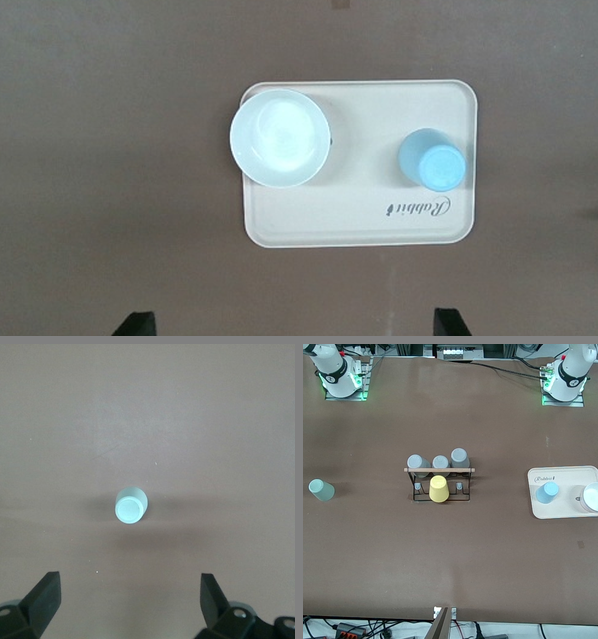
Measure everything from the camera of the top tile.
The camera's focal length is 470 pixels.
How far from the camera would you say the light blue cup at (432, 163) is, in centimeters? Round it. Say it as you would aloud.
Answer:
Fifty-four centimetres
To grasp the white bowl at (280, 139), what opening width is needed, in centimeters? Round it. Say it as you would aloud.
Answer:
Twelve centimetres
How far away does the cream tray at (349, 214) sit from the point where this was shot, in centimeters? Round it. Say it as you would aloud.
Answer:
Sixty-three centimetres
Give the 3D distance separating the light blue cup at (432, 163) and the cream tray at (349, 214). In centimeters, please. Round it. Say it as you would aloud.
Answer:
Fifteen centimetres
